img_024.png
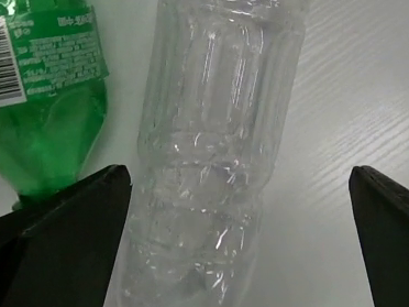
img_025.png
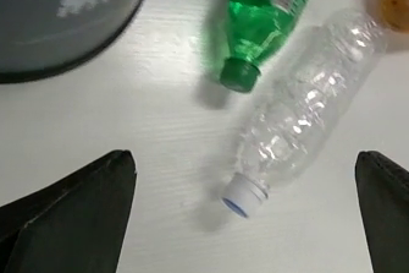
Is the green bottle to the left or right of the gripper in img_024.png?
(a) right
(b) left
(b) left
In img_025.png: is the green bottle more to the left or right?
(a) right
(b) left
(a) right
